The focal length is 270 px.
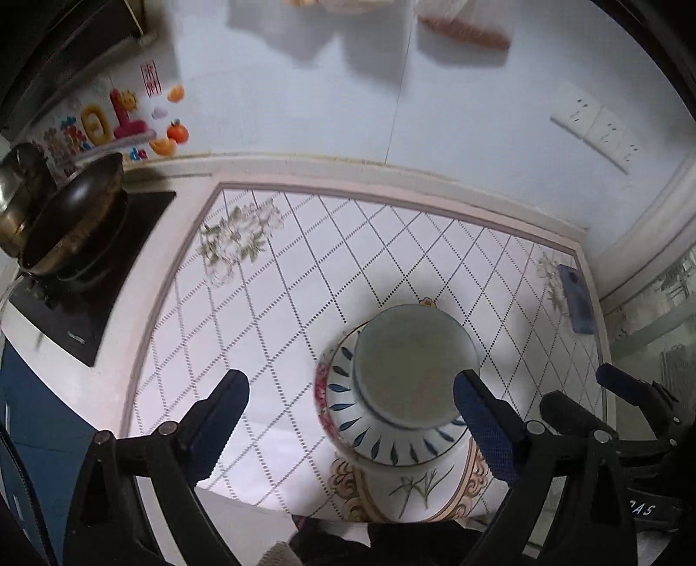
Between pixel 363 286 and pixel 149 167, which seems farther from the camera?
pixel 149 167

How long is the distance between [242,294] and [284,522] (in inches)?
12.23

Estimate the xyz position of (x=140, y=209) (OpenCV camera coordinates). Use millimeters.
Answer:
(-454, -189, 425)

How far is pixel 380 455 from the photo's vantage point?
0.244m

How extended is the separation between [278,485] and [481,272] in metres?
0.435

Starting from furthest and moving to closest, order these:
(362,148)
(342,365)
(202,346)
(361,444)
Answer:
(362,148) → (202,346) → (342,365) → (361,444)

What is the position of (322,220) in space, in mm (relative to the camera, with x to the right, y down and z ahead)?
(-45, -128, 434)

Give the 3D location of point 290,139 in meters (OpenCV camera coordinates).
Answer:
(-0.109, -0.289, 0.423)

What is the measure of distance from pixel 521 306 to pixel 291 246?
396mm

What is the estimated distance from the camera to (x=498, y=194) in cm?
45.8

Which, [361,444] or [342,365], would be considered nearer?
[361,444]

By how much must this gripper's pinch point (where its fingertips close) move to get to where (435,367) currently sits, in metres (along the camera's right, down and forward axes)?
(0.076, 0.027, 0.089)

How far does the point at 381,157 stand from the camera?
44.2 cm

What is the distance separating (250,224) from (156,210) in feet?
0.780

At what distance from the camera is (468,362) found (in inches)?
8.63

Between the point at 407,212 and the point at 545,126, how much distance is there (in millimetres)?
316

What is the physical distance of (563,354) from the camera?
349 millimetres

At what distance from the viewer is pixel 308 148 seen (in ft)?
1.442

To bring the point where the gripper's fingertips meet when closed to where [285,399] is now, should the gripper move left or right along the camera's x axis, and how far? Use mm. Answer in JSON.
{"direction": "left", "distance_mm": 77}

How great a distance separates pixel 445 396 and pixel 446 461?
14.6 cm

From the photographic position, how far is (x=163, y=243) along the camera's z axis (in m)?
0.393

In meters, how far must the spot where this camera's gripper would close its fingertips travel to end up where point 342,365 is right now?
0.163

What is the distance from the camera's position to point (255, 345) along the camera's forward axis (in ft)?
1.071

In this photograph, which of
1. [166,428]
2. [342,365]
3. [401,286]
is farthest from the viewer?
[401,286]

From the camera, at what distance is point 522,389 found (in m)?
0.319

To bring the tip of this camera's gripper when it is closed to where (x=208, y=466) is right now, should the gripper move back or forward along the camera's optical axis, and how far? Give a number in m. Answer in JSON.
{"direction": "back", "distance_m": 0.061}

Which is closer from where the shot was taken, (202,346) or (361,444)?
(361,444)
